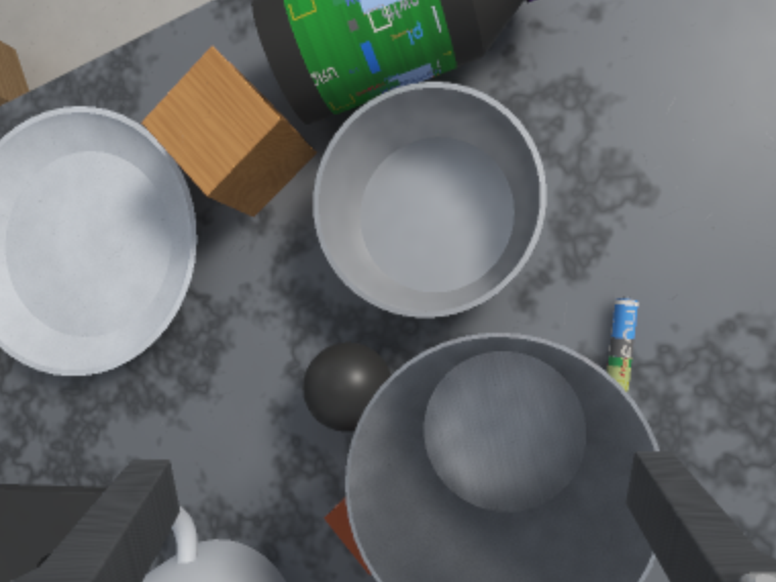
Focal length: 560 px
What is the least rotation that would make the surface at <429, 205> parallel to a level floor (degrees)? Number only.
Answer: 0
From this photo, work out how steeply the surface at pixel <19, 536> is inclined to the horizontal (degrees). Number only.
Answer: 0
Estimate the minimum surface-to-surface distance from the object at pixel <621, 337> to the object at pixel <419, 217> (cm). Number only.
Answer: 4.8
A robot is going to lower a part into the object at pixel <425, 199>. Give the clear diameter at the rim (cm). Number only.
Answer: 10.2
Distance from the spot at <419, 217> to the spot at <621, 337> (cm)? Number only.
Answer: 11.7
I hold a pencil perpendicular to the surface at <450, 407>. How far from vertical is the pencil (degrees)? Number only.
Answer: 0
